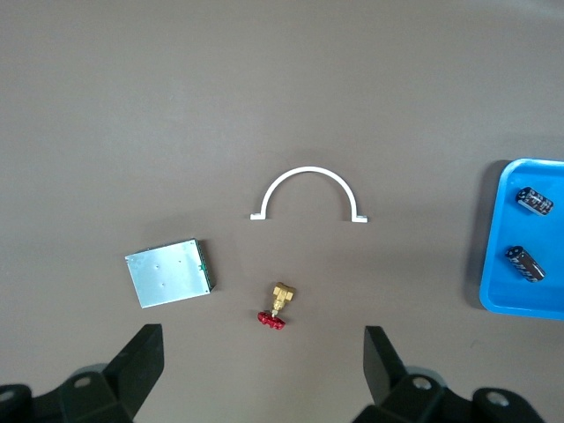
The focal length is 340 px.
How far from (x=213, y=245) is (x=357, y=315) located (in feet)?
0.961

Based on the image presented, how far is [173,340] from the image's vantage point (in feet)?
2.136

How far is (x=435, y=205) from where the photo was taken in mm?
591

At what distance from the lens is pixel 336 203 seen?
0.599 m

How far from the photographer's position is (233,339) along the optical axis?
25.38 inches

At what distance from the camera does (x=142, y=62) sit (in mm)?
582

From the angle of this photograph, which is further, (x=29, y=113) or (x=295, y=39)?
(x=29, y=113)

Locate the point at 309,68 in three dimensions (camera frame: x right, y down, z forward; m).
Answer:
(0.042, -0.246, 0.570)

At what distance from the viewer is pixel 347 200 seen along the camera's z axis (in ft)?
1.960

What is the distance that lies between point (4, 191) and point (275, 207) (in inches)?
19.77

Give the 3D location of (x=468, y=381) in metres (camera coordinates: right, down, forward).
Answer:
(0.343, 0.310, 0.633)

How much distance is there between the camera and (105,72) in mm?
588

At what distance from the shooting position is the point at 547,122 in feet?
1.844

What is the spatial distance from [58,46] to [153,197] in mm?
305

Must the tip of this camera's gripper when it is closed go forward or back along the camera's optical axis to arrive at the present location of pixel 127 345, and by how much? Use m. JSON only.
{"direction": "back", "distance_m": 0.036}

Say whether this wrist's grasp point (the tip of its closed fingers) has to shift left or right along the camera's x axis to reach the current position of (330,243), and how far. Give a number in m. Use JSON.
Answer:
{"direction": "right", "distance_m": 0.091}

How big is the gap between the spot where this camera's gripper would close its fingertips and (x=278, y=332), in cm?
49.9

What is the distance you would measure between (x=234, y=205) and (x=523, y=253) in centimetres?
49.5

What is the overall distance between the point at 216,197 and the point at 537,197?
0.524m

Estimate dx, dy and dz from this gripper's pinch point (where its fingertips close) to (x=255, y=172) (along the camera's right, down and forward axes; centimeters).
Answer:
(-4.2, -13.7, 43.5)

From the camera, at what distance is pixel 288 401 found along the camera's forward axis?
2.154 feet

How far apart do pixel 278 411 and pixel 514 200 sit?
1.900 feet

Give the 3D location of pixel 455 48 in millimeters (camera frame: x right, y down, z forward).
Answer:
(279, -274, 554)

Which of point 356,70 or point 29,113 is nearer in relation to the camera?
point 356,70
